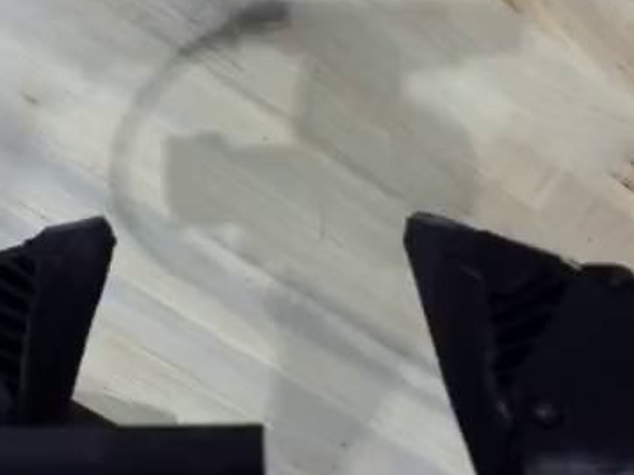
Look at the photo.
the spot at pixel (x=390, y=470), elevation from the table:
0 mm
